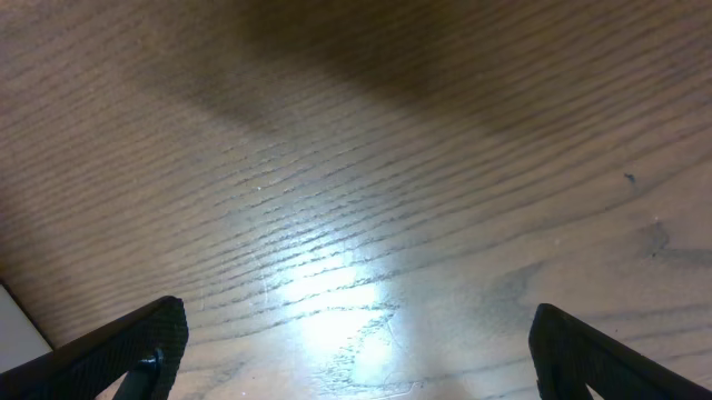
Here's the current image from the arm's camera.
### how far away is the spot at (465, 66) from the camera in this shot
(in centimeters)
14.7 cm

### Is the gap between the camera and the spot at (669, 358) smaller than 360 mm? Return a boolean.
true

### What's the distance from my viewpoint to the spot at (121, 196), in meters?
0.165 m

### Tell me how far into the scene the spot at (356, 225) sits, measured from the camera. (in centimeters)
16.8 cm

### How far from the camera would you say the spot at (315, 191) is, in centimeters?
16.3 cm

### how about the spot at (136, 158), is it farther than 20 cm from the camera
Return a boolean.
false

